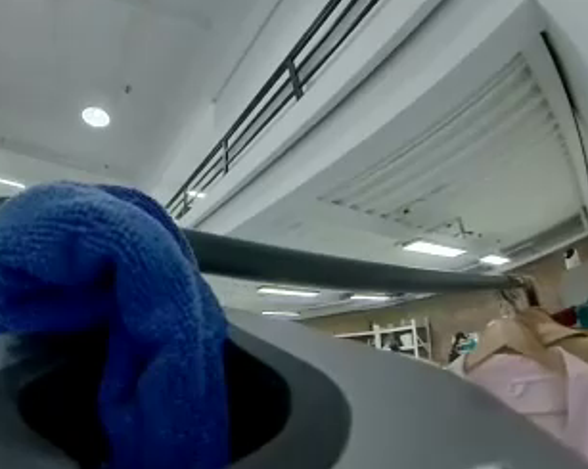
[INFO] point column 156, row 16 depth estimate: 2.73 m
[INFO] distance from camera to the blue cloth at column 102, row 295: 0.06 m
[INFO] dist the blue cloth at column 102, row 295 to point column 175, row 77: 4.64 m
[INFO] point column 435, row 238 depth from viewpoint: 3.01 m
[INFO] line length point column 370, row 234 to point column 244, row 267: 2.82 m
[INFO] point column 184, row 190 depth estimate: 4.03 m
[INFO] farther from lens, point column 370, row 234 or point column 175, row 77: Point column 175, row 77
